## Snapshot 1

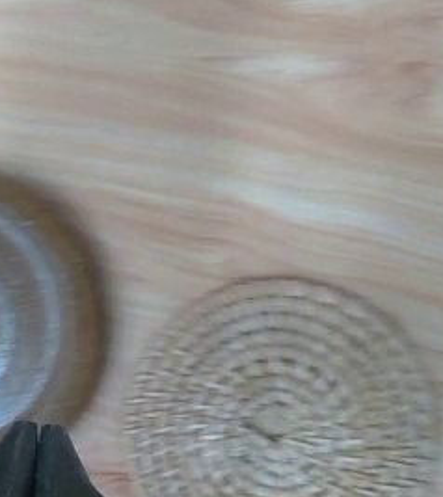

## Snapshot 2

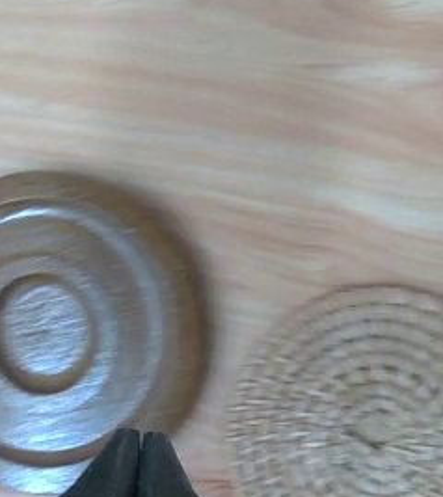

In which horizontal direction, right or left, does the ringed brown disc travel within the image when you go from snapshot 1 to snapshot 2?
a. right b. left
a. right
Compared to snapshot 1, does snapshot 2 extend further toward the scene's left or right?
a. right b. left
b. left
